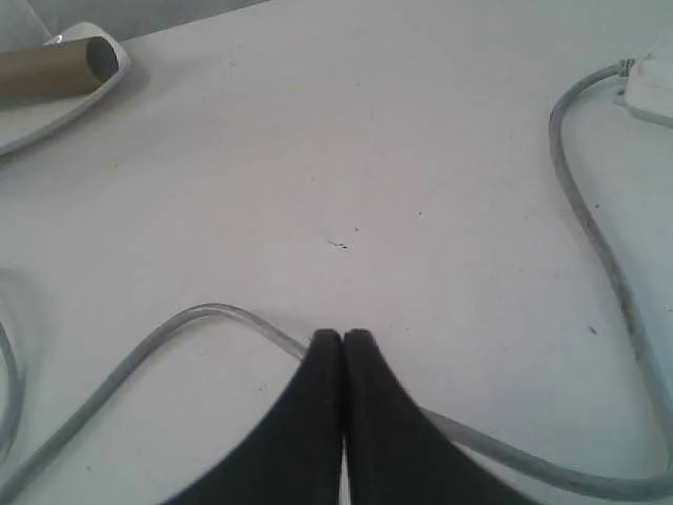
### How far off is the cardboard tube @ <58, 65> from whoever took this picture?
53.0 cm.

### How far is the spot at <149, 120> from where the picture was taken?
50.3 cm.

### Tell me the distance from the viewpoint to the spot at <654, 450>.
20.4 cm.

### Camera distance of the spot at <280, 445>?
7.3 cm.

### Give the 3D distance separating the spot at <401, 66> and the spot at <280, 445>.
42.9 cm.

### Tell me how far into the scene the spot at <401, 66> sits, measured from the camera.
45.9 cm.

### which of the spot at <160, 362> and the spot at <75, 254> does the camera see from farther away
The spot at <75, 254>.

